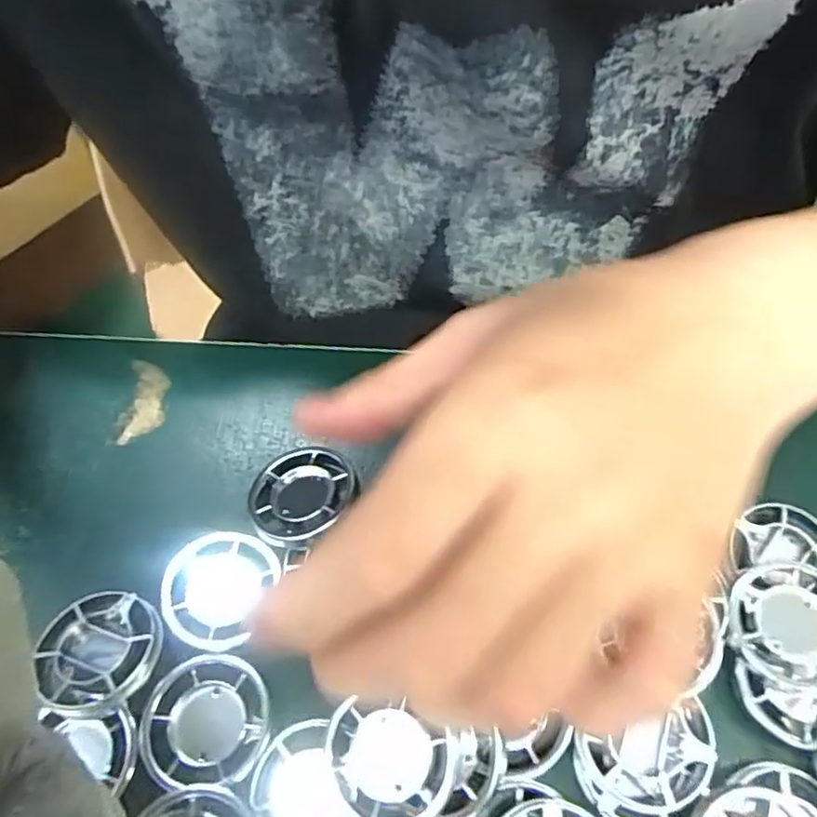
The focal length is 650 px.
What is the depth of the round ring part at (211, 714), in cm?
19.7
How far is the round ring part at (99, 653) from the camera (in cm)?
20.3
